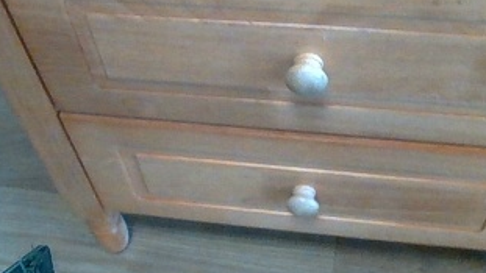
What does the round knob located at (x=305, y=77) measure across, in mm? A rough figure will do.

23

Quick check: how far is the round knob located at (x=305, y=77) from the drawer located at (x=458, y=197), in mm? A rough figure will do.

189

